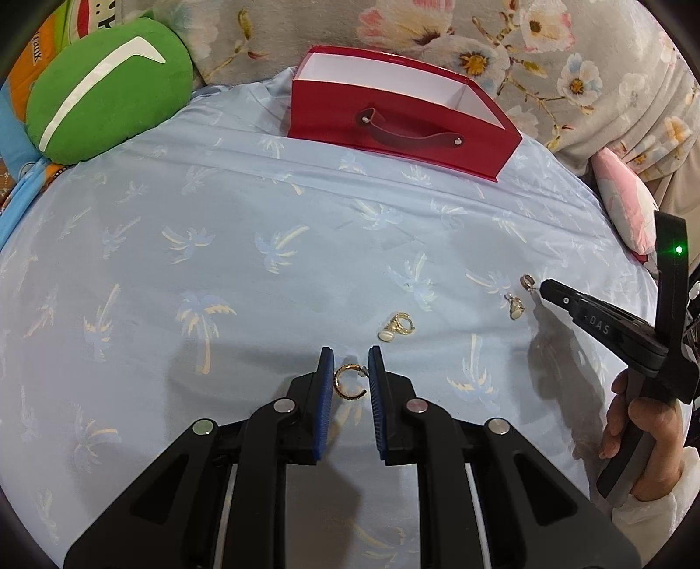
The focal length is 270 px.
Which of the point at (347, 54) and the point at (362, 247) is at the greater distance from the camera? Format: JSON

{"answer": "point at (347, 54)"}

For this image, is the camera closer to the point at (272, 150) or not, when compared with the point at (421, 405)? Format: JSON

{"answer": false}

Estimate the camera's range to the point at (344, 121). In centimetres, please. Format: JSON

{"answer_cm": 29.6}

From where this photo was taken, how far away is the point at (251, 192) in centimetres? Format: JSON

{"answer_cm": 23.0}

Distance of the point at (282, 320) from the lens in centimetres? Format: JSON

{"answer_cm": 16.2}

